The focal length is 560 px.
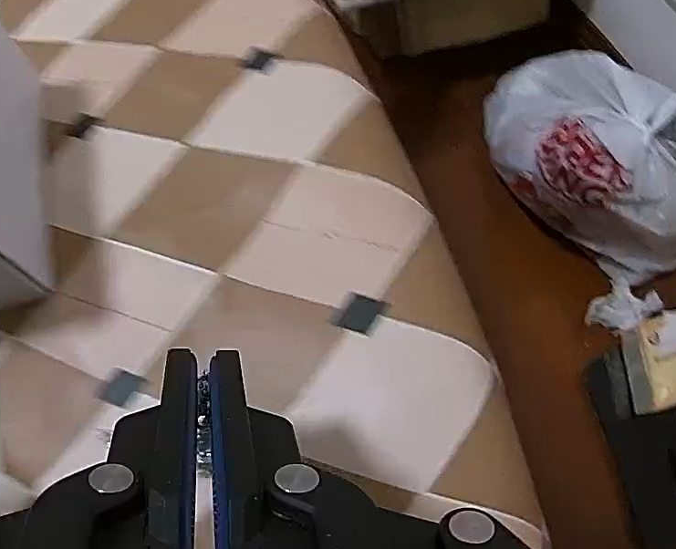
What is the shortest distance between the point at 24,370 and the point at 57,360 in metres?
0.015

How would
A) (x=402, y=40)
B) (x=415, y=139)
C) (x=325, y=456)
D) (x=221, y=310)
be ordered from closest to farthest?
1. (x=325, y=456)
2. (x=221, y=310)
3. (x=402, y=40)
4. (x=415, y=139)

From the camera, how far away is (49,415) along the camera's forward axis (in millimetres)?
175

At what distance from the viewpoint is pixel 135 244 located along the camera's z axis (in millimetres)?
199

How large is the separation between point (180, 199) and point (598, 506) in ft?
1.899

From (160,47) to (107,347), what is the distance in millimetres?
142

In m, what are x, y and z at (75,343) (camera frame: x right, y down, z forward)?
(-0.093, 0.026, 0.185)

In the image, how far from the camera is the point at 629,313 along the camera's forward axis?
23.44 inches

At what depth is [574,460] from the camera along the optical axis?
1.873 ft

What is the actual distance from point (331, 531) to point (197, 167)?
6.56 inches

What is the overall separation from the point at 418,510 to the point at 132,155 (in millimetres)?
171

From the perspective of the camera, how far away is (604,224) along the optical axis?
55.3 cm

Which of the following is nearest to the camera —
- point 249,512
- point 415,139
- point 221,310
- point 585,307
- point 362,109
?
point 249,512

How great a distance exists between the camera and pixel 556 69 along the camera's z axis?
0.616m

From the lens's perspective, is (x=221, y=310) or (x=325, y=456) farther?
(x=221, y=310)

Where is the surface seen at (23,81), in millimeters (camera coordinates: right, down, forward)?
(-137, -86, 210)

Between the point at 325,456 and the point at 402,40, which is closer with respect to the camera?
the point at 325,456

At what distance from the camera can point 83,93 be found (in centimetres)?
23.1

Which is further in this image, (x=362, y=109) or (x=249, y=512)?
(x=362, y=109)

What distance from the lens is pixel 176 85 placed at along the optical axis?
22.7cm

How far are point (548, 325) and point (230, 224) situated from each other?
0.522 m

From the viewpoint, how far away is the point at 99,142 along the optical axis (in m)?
0.219

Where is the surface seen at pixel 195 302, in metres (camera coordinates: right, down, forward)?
(-0.048, 0.010, 0.189)
